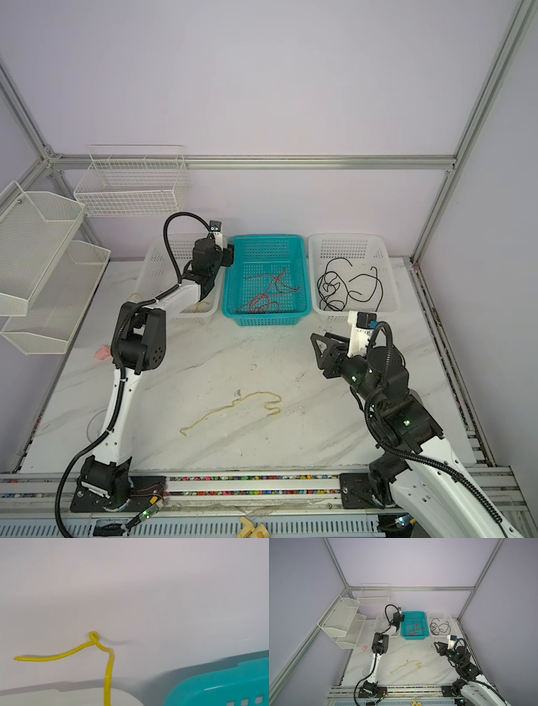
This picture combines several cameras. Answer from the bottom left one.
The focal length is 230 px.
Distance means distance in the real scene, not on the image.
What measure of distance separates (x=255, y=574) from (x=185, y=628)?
53 mm

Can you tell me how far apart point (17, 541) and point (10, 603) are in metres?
0.036

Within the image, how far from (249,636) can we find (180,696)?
0.071m

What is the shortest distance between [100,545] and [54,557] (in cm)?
2.5

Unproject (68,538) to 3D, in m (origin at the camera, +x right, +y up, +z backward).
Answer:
(-0.034, 0.039, -0.126)

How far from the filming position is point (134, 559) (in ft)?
0.443

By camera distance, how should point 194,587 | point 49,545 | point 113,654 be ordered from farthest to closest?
1. point 113,654
2. point 194,587
3. point 49,545

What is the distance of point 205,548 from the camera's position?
136 mm

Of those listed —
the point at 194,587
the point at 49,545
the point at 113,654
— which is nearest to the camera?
the point at 49,545

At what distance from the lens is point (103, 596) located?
145 mm

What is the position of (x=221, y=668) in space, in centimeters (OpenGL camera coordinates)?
(7.2, -3.6, -18.9)

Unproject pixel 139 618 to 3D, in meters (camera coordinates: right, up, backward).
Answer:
(0.003, 0.002, -0.155)

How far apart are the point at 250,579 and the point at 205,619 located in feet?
0.117

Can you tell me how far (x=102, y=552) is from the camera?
0.131m

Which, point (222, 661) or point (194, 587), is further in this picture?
point (222, 661)

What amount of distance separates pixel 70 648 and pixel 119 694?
45 millimetres

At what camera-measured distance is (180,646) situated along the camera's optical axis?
172mm

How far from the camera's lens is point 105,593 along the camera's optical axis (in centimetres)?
14.4

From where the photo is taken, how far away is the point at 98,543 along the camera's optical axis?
5.05 inches

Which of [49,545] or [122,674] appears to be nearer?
[49,545]

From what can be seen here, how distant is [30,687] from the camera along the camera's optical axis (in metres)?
0.176

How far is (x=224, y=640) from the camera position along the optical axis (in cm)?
17.4
